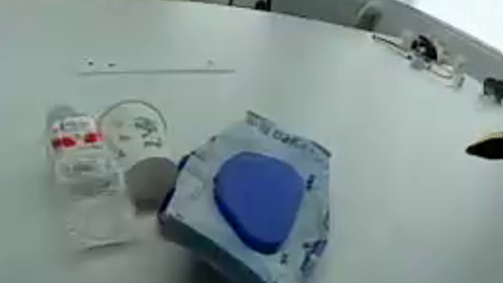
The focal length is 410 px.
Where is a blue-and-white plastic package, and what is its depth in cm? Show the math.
Position in the image: (248, 202)
Edges: (184, 160), (325, 240)
Size in pixels = √((325 - 184)² + (240 - 160)²) = 162 px
Real size ≈ 13.7 cm
Depth = focal length · real size / size in pixels = 410 · 13.7 / 162 = 34.7 cm
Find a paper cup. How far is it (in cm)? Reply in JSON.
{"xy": [132, 125], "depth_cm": 36.2}
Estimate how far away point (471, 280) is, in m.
0.39
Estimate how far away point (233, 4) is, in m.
3.36
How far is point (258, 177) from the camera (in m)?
0.35
